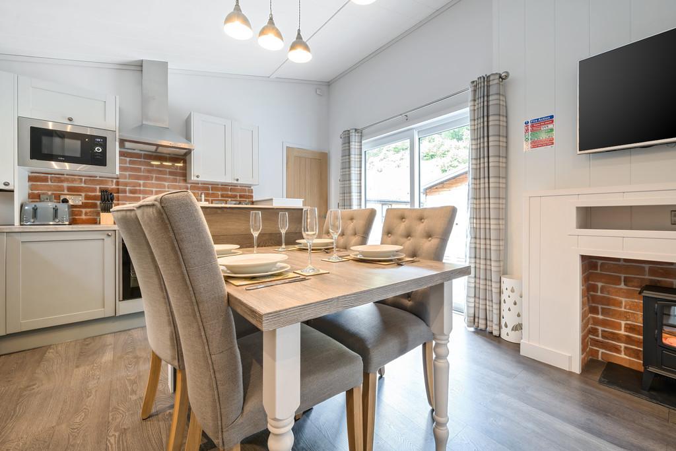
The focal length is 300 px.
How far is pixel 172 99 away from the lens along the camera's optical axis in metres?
3.63

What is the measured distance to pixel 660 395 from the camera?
159cm

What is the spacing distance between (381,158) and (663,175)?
2.76 m

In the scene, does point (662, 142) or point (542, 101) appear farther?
point (542, 101)

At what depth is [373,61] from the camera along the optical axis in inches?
155

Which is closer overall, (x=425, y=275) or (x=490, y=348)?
(x=425, y=275)

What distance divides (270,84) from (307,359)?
14.1ft

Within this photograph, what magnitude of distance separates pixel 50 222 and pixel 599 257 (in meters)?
4.41

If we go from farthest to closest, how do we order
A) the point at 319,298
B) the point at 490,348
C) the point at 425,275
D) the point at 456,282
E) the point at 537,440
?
the point at 456,282
the point at 490,348
the point at 537,440
the point at 425,275
the point at 319,298

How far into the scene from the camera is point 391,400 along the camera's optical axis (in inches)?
64.1

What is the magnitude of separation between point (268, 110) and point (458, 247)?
3235mm

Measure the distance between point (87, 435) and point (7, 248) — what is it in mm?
1794

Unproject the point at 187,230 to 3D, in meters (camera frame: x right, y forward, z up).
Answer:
(-0.36, 0.72, -0.01)

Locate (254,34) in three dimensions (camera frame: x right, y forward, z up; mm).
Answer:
(-860, 3049, 1964)

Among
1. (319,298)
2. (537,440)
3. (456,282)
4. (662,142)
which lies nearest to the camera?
(319,298)

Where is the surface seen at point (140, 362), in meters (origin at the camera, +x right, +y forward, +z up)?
(-1.38, 2.07, -0.96)

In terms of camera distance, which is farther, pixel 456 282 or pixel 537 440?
pixel 456 282

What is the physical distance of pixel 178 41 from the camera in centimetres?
301

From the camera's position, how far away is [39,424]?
1.43m

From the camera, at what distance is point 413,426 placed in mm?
1419

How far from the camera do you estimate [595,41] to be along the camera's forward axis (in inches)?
79.7

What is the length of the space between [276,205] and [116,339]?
2.05 meters

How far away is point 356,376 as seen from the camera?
1021 mm
